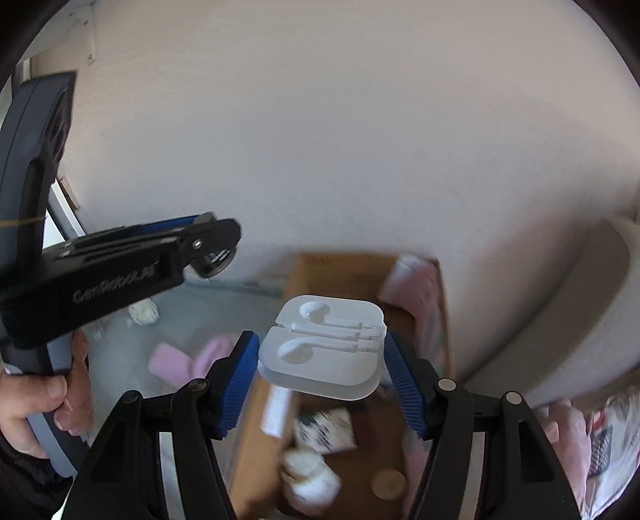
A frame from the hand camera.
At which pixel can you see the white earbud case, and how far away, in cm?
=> (325, 346), 11.5 centimetres
